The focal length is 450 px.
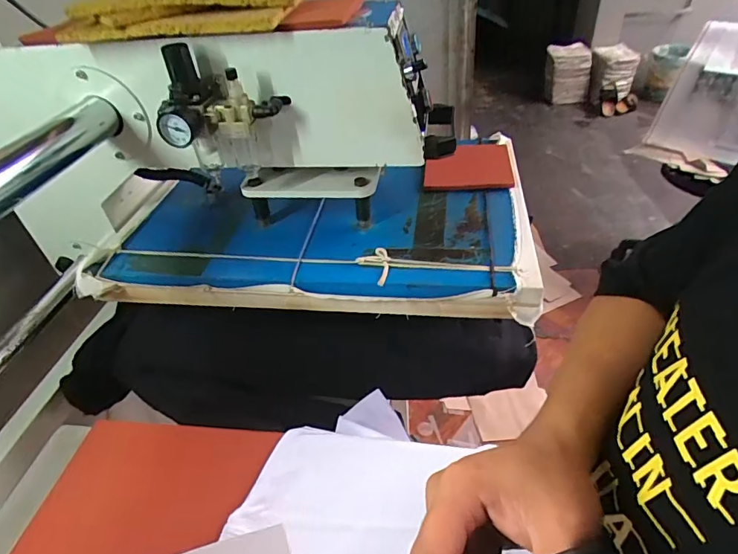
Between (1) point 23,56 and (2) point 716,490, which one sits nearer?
(2) point 716,490

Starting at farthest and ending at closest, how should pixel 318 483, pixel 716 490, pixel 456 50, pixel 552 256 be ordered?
pixel 552 256 → pixel 456 50 → pixel 318 483 → pixel 716 490

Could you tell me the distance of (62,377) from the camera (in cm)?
75.5

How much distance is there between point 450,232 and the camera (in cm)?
61.1

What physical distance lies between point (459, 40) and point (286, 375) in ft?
4.319

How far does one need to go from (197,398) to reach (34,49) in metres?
0.483

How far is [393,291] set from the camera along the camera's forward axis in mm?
546

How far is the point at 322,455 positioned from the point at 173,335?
29.5 cm

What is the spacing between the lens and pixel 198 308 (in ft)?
2.044

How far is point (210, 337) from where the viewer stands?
0.631 m

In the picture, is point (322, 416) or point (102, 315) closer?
point (322, 416)

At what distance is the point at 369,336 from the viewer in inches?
24.20

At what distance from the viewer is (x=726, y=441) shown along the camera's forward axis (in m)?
0.200

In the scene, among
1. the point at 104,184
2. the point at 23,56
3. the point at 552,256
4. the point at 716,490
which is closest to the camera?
the point at 716,490

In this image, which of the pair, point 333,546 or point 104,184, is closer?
point 333,546

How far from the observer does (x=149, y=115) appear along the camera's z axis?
0.576 meters

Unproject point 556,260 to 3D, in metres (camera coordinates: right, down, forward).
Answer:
(0.877, -0.076, 2.105)

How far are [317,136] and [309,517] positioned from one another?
0.434 m

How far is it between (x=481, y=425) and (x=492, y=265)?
3.127ft

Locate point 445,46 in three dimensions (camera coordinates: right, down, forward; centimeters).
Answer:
(24.5, -73.8, 144.0)

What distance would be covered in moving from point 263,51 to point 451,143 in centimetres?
24.7

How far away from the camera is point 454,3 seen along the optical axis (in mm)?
1548

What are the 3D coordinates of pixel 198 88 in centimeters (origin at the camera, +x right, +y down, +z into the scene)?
(-19.8, -21.9, 52.2)
